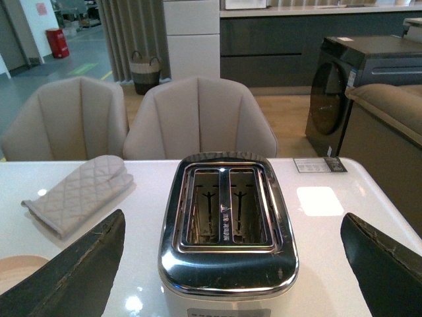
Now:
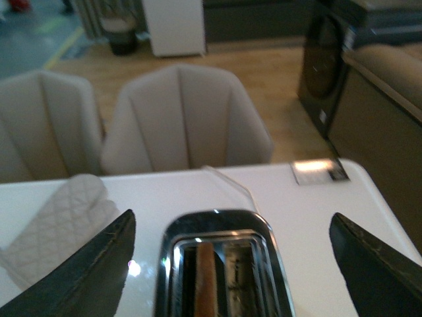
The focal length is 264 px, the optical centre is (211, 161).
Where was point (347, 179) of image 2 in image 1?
[345, 172]
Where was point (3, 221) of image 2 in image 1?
[33, 186]
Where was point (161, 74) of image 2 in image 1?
[183, 81]
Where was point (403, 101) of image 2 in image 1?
[402, 127]
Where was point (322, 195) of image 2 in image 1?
[322, 182]
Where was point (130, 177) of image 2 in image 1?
[148, 162]
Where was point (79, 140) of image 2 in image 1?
[105, 135]
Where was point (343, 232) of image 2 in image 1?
on the gripper
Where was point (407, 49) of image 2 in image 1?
[404, 88]
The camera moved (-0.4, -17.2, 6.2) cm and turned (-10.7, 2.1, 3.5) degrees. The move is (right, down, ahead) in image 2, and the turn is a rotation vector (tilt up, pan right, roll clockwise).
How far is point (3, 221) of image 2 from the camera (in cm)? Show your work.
In image 1: (33, 186)
Lens distortion: small
With the camera's turn undone = (33, 186) rotated by (10.7, -2.1, -3.5) degrees = (20, 148)
Shift in y = 148 − 221 = -73 px
Pixels from centre = 148 − 161 = -13 px
Depth = (focal length × move down − pixels from centre × move ahead) ÷ shift = (264 × (-17.2) − (-13) × 6.2) ÷ (-73) = (-4540.8 − (-80.6)) ÷ (-73) = -4460.2 ÷ (-73) = 61.1 cm
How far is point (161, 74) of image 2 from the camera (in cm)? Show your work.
In image 1: (183, 81)
Lens distortion: small
With the camera's turn undone = (183, 81) rotated by (10.7, -2.1, -3.5) degrees = (164, 25)
Shift in y = 25 − 74 = -49 px
Pixels from centre = 25 − 161 = -136 px
Depth = (focal length × move down − pixels from centre × move ahead) ÷ shift = (264 × (-17.2) − (-136) × 6.2) ÷ (-49) = (-4540.8 − (-843.2)) ÷ (-49) = -3697.6 ÷ (-49) = 75.5 cm
